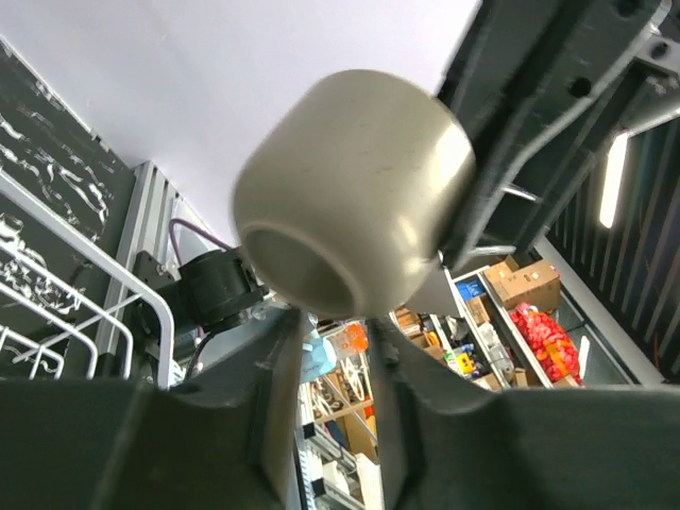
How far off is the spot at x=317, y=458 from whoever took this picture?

~84.0 cm

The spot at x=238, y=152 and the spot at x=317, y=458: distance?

~61.7 cm

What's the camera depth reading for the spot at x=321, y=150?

~10.4 cm

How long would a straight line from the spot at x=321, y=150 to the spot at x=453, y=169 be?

~3.7 cm

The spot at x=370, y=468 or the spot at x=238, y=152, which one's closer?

the spot at x=238, y=152

